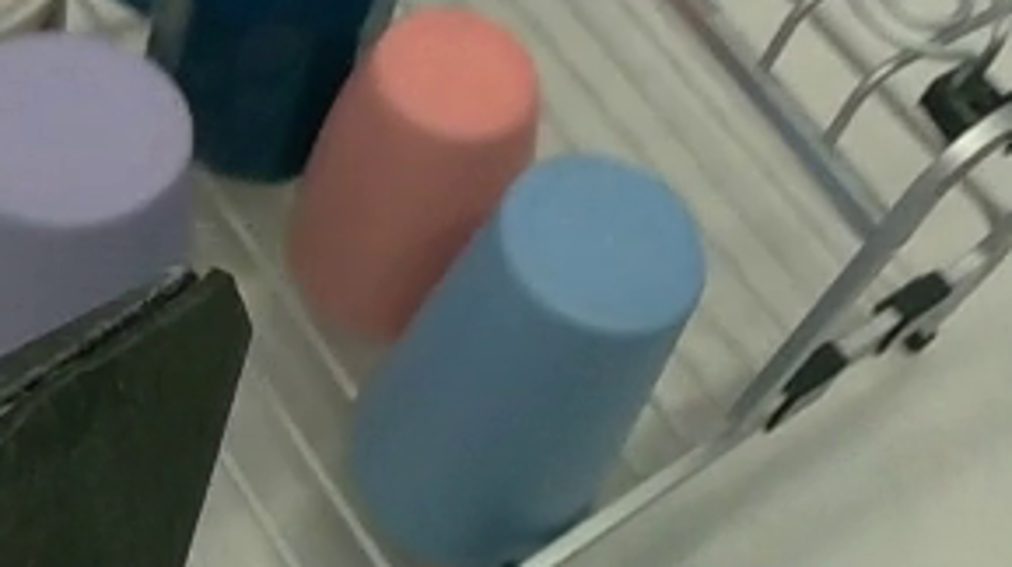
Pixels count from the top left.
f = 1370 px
Camera distance of the light blue cup at (509,393)? Say it as you would aloud.
Answer:
thirty-seven centimetres
3 centimetres wide hole, the light blue cup at (509,393) pass or not
Answer yes or no.
Answer:
no
Give the depth of the pink tumbler at (432,131) relative to the camera. Say it as you would aloud.
Answer:
forty centimetres
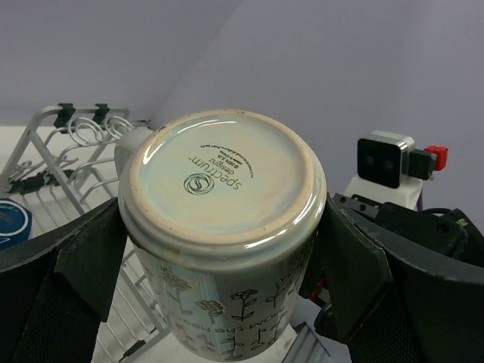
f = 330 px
Camera distance of the speckled cream mug at (221,196)? Say it as you would aloud.
Answer:
twelve centimetres
4 centimetres wide hole, the speckled cream mug at (221,196) pass or not
Answer yes or no.
Answer:
no
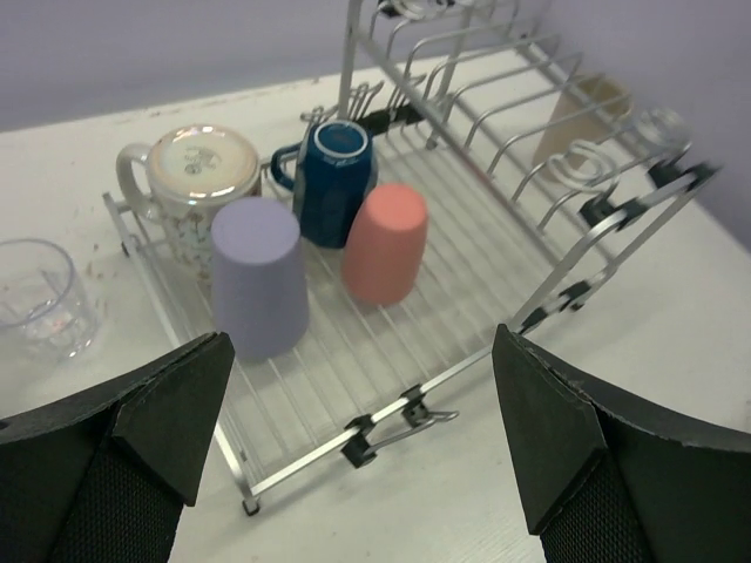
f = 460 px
Camera distance of the cream mug at (202,167)? Say it as you would aloud.
Answer:
thirty-five centimetres
5 centimetres wide hole, the lavender tumbler at (259,292) pass or not
Answer yes or no.
Answer:
no
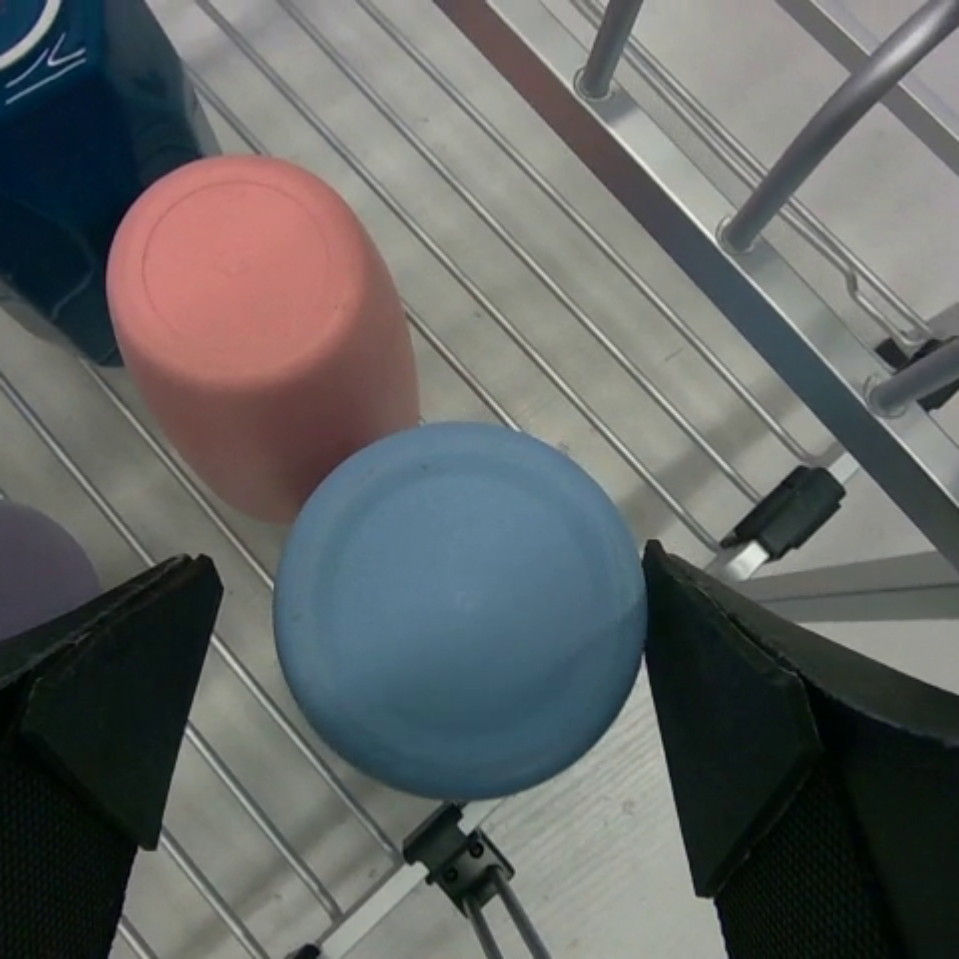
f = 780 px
Camera distance of the pink tumbler at (252,290)? Say it as you would aloud.
Answer:
fifteen centimetres
